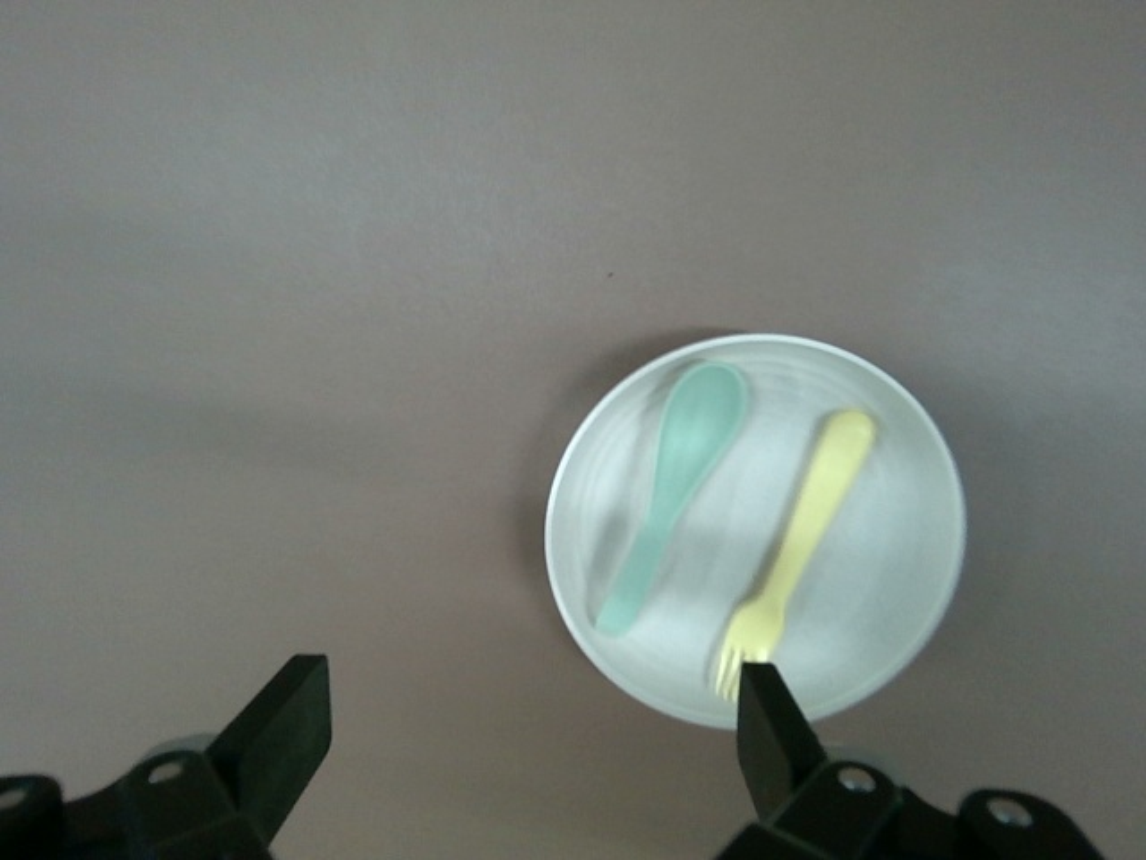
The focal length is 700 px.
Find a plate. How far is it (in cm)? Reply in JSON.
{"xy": [869, 601], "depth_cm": 35.6}
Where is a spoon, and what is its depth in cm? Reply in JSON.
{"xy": [706, 407], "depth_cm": 33.0}
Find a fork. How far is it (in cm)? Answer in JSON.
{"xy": [754, 631], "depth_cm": 36.1}
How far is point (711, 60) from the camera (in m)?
0.313
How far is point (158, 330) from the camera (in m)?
0.346
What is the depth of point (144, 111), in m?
0.326
